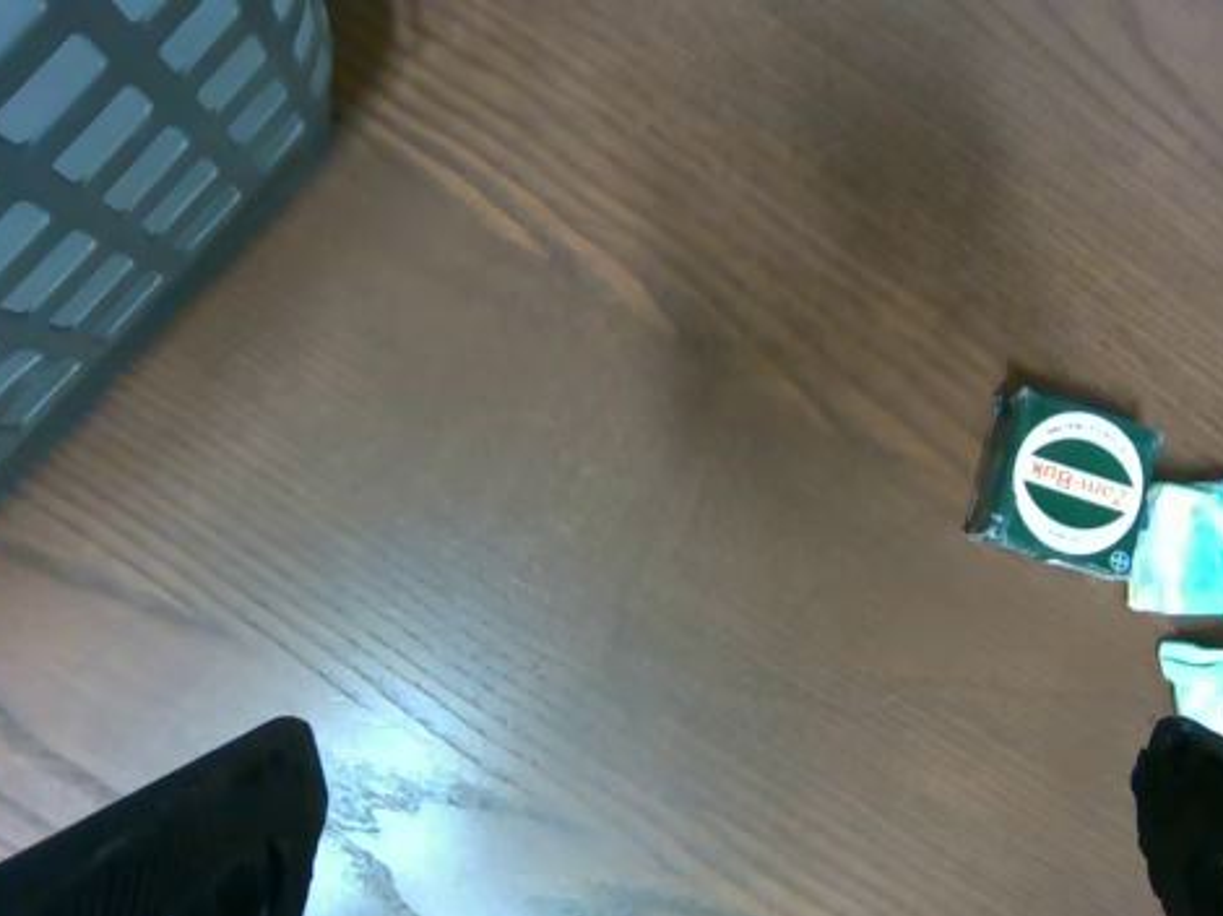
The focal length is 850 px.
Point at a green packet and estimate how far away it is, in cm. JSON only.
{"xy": [1065, 469], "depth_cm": 33.0}
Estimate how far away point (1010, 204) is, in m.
0.365
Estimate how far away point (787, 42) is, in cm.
35.6
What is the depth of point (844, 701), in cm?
33.6
